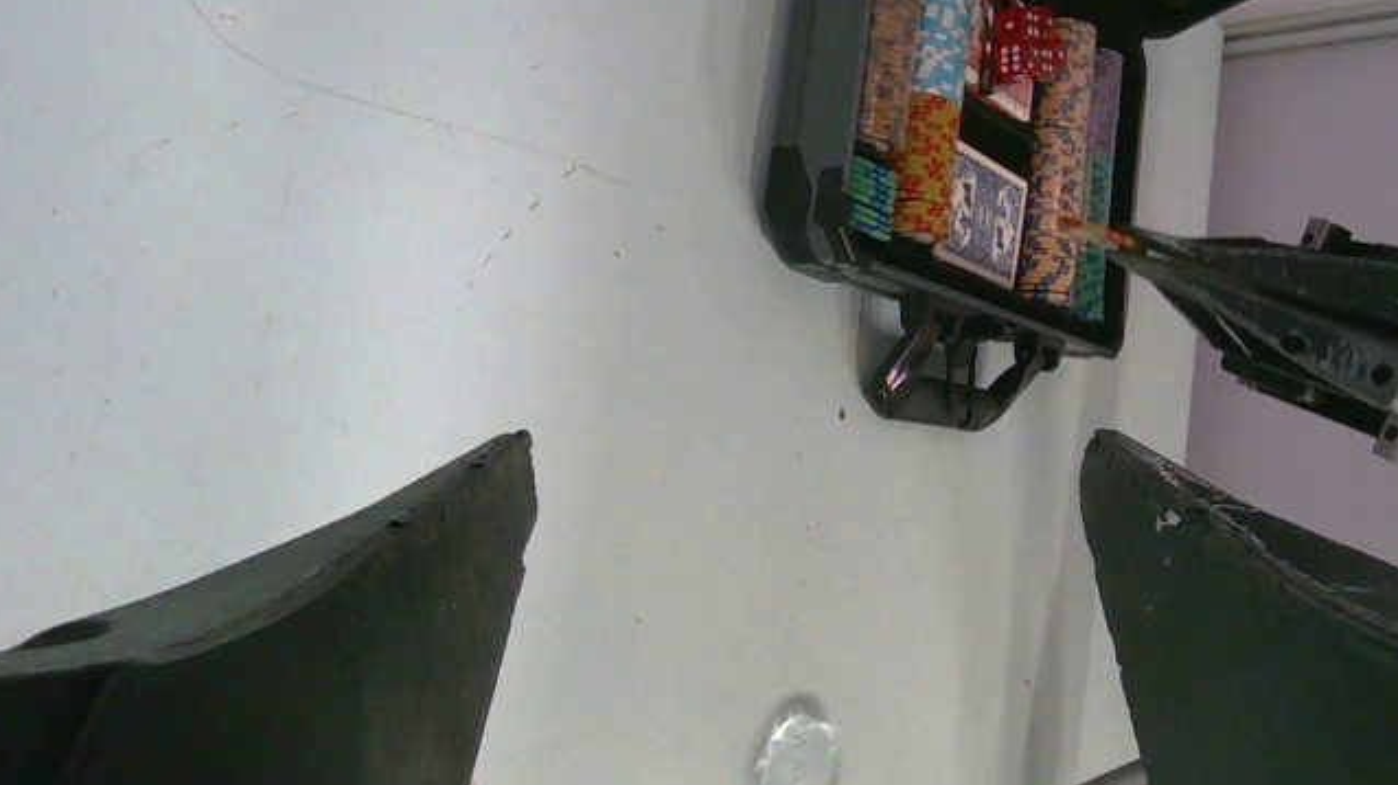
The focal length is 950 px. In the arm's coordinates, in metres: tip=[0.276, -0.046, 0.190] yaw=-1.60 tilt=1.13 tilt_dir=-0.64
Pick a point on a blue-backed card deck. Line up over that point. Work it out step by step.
Blue-backed card deck: at (989, 191)
Spot straight below the gripper: (306, 388)
Offset right in the image: about 0.354 m
Offset up in the image: about 0.084 m
Image right, in the arm's axes = (cos(yaw), sin(yaw)) = (cos(-1.60), sin(-1.60)) = (-0.029, -1.000)
Image up, in the arm's axes = (-sin(yaw), cos(yaw)) = (1.000, -0.029)
Move = offset right * image right + offset up * image up = 0.354 * (-0.029, -1.000) + 0.084 * (1.000, -0.029) = (0.074, -0.356) m
Goal = tip + move = (0.276, -0.046) + (0.074, -0.356) = (0.350, -0.402) m
Distance to move = sqrt(0.074^2 + (-0.356)^2) = 0.364 m
Lined up before the move (within 0.02 m)? 0.364 >= 0.02, so no
